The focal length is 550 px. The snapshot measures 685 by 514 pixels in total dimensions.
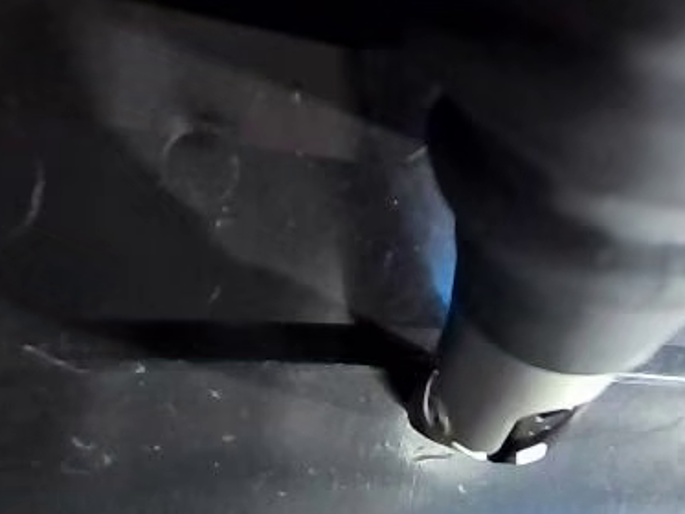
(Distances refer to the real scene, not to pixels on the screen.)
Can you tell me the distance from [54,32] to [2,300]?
4.6cm

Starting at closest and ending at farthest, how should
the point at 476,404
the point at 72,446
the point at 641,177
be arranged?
the point at 641,177
the point at 476,404
the point at 72,446

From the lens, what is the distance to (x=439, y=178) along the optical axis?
0.067 m

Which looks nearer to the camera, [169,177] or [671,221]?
[671,221]

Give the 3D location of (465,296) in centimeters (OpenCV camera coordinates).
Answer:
(1.6, 0.5, 7.3)

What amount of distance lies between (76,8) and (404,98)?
5.2 centimetres

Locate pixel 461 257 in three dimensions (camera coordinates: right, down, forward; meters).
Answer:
(0.015, 0.000, 0.070)

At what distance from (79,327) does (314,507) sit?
5.8 centimetres

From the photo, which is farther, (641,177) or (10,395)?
(10,395)

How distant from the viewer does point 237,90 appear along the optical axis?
0.318 ft

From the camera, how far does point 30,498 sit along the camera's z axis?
0.111m

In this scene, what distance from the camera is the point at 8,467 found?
4.30 inches

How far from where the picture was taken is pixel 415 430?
103mm

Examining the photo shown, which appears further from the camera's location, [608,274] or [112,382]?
[112,382]

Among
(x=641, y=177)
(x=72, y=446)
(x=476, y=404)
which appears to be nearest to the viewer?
(x=641, y=177)

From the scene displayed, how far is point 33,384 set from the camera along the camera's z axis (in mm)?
107

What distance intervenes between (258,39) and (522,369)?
0.067 metres

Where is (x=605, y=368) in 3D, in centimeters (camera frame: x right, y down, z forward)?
(3.5, 1.5, 7.1)

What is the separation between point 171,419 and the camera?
10.7 centimetres

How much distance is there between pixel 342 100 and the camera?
9.8 centimetres

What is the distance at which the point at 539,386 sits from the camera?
0.243ft

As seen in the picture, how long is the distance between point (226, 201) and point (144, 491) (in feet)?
0.206

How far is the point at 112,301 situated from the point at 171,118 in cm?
3.4
